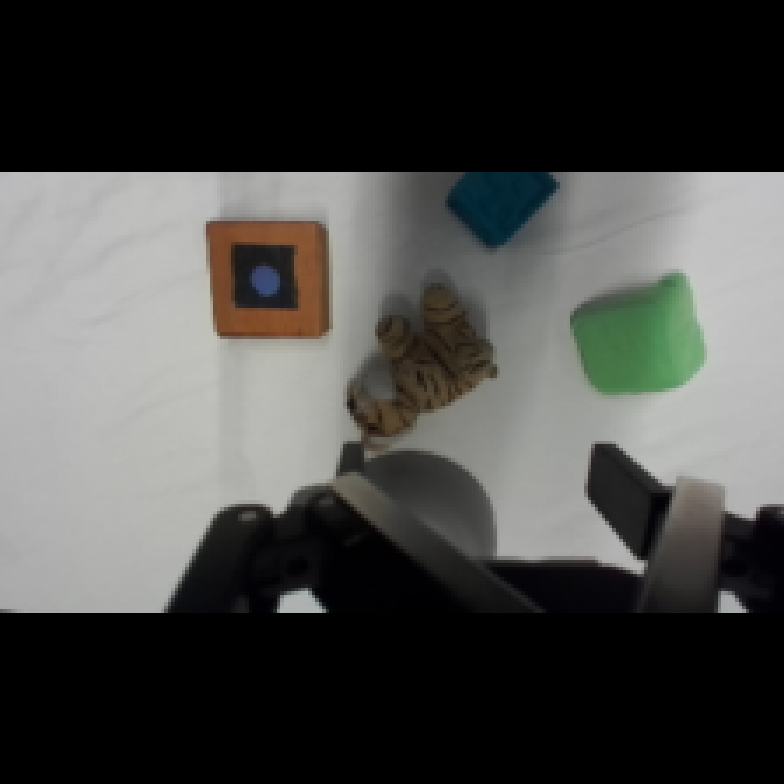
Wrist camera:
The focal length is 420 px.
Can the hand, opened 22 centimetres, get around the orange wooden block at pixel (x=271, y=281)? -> Yes.
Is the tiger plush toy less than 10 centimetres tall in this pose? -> Yes.
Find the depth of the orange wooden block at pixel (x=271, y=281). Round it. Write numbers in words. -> Thirty-four centimetres.
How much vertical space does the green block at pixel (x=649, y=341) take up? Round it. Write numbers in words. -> Four centimetres.
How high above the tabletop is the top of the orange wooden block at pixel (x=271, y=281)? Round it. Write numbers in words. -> Four centimetres.
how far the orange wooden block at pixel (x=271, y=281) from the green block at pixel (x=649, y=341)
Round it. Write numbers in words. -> Thirty-one centimetres.
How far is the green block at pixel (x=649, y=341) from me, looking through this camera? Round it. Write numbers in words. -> Thirty-five centimetres.
